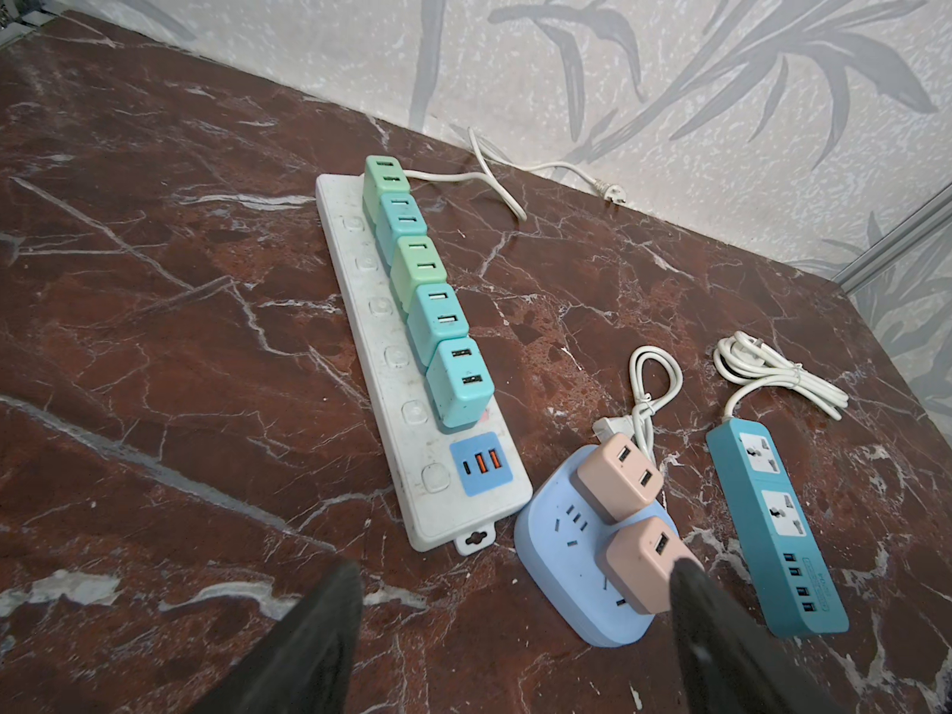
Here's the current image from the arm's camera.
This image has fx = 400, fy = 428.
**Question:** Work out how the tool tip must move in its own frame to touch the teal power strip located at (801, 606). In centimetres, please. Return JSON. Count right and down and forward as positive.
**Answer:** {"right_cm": 20.9, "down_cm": 19.4, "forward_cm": 11.9}

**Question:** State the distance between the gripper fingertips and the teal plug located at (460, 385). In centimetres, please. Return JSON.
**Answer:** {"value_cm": 14.6}

